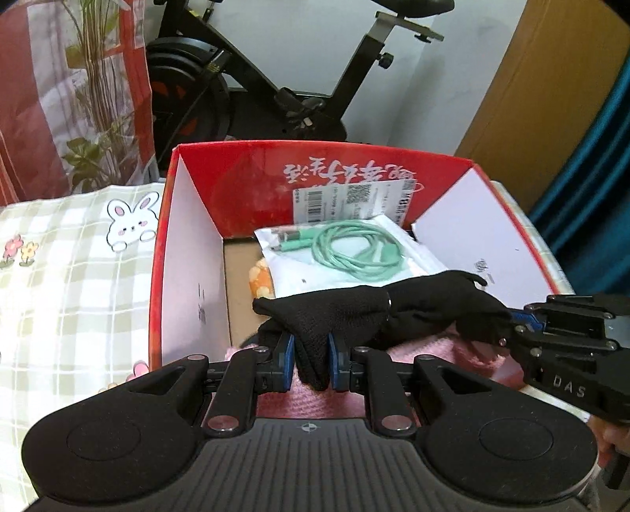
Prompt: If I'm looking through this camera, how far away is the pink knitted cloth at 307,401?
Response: 5.6 in

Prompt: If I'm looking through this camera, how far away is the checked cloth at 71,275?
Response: 9.9 in

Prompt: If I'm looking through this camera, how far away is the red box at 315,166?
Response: 9.8 in

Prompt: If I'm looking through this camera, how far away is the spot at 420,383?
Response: 3.2 in

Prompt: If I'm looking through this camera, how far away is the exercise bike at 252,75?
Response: 29.3 in

